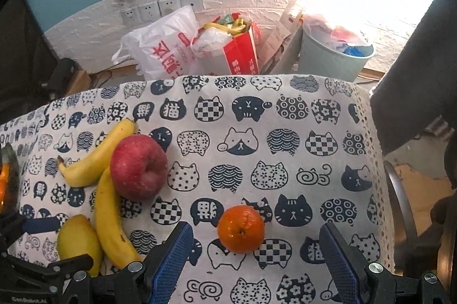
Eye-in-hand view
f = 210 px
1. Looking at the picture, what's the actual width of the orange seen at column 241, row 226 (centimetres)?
Looks like 4.5 cm.
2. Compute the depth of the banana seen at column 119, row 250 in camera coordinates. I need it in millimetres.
It's 181 mm away.
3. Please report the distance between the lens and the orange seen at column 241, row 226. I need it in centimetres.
18.3 cm or so.
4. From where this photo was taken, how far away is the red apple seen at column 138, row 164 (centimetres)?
Its depth is about 18.4 cm.
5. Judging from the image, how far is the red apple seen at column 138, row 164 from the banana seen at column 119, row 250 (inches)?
~3.9 in
